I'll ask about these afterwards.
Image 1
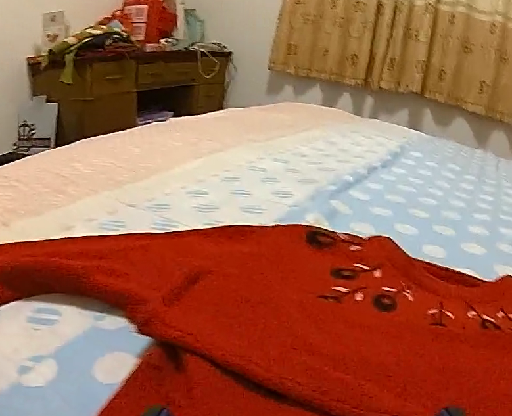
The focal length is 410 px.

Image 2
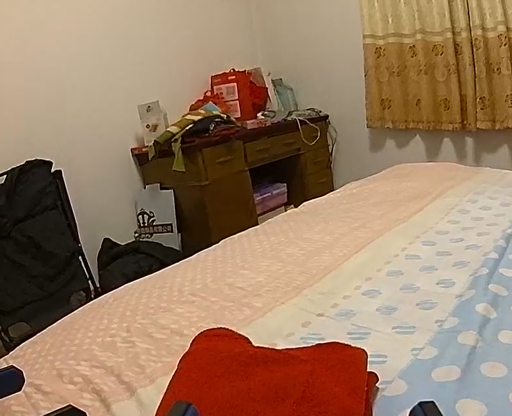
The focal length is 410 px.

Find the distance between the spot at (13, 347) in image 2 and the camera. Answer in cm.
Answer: roughly 158.7 centimeters
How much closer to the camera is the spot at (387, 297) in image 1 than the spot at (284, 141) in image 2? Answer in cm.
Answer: 209.6 centimeters
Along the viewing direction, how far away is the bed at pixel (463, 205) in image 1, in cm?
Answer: roughly 60.7 centimeters
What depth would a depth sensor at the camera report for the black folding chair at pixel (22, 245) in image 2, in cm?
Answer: roughly 170.8 centimeters
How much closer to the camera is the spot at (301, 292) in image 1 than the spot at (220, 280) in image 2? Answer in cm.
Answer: 39.8 centimeters
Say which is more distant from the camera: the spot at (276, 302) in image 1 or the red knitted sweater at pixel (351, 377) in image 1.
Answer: the spot at (276, 302) in image 1
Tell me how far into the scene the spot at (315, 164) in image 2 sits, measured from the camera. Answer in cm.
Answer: roughly 263.0 centimeters
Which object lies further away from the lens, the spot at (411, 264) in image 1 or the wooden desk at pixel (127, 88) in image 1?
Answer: the wooden desk at pixel (127, 88) in image 1
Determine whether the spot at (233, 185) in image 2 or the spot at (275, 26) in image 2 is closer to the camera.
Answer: the spot at (233, 185) in image 2
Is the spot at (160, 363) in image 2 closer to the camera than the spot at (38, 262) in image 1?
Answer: no
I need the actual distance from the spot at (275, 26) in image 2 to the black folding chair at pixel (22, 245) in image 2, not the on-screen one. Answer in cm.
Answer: roughly 228.0 centimeters
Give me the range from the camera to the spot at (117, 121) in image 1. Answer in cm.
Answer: roughly 193.7 centimeters
